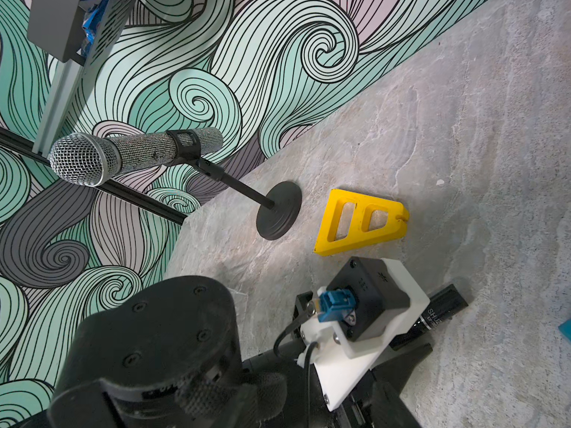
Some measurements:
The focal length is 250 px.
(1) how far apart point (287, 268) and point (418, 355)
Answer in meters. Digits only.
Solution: 0.211
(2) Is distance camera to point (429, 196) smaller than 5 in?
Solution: No.
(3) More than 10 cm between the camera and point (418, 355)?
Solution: Yes.
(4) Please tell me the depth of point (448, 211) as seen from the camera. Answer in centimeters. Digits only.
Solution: 23.0
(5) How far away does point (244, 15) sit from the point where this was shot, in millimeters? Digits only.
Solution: 426
